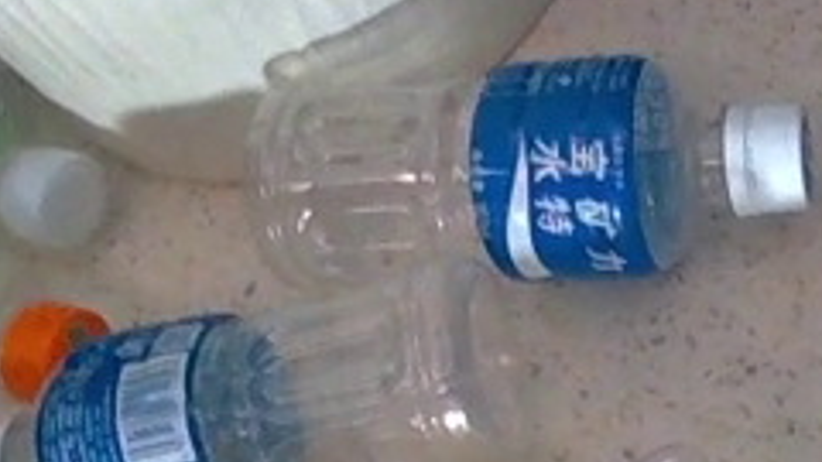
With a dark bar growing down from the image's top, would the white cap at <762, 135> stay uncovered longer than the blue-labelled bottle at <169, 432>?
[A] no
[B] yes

A

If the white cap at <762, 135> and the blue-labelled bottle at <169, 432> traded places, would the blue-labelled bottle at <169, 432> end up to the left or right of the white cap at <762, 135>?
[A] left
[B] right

B

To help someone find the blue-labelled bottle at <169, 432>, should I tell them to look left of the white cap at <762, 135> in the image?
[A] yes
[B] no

A

